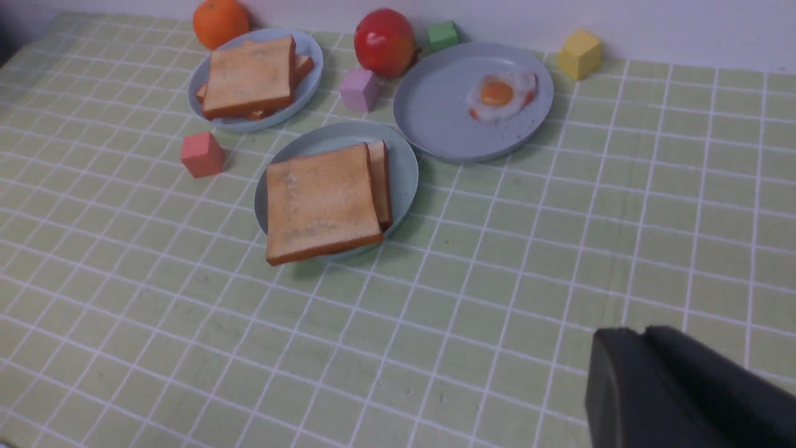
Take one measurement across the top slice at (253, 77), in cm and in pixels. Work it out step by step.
Real size ≈ 10.7 cm
Edges: (208, 84), (291, 72)
Apparent size = √((291 − 208)² + (84 − 72)²) = 84 px
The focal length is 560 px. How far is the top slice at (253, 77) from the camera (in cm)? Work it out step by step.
Depth = focal length × real size ÷ apparent size = 560 × 10.7 ÷ 84 = 71.3 cm
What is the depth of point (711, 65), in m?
0.64
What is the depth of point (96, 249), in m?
0.65
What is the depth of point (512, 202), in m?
0.59
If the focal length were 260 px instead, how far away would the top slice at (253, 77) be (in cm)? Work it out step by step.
Depth = focal length × real size ÷ apparent size = 260 × 10.7 ÷ 84 = 33.1 cm
